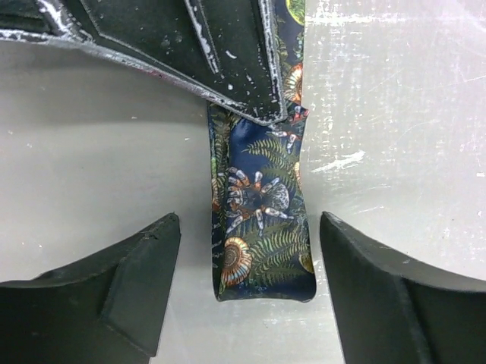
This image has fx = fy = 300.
gripper tip distance to the dark paisley fabric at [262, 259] ... 3 centimeters.
